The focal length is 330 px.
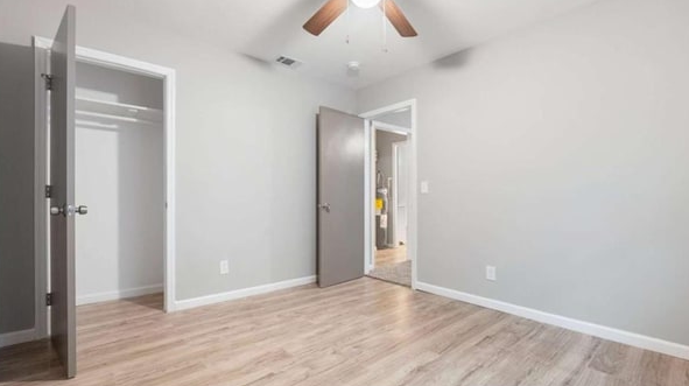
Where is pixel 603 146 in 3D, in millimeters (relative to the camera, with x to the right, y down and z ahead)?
(1825, -328, 2380)

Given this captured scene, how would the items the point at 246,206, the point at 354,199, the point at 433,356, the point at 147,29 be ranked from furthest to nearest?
1. the point at 354,199
2. the point at 246,206
3. the point at 147,29
4. the point at 433,356

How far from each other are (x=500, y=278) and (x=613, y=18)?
2.10 metres

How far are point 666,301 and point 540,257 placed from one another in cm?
75

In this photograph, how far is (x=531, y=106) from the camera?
2.76 m

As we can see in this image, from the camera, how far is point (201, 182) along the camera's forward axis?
3015mm

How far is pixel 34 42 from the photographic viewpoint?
2.25 meters

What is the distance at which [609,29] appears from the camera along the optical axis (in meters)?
2.37

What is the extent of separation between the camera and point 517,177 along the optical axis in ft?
9.32

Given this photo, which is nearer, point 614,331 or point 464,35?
point 614,331

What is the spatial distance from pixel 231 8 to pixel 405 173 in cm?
468

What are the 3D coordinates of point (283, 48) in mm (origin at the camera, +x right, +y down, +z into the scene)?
(-574, -1361, 3140)

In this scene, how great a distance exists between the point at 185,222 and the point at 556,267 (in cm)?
310

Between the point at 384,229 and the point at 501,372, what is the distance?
14.9 feet

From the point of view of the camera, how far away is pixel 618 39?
2329 millimetres

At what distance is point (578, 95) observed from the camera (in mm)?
2495

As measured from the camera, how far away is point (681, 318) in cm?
208

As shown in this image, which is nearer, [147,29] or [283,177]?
[147,29]

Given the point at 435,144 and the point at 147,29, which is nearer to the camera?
the point at 147,29

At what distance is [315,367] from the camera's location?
1.91m

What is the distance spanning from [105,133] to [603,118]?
4198 mm

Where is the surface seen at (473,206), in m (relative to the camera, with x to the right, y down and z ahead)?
(1.21, 0.13, 3.13)

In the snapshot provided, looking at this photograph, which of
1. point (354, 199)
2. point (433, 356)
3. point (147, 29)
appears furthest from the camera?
point (354, 199)
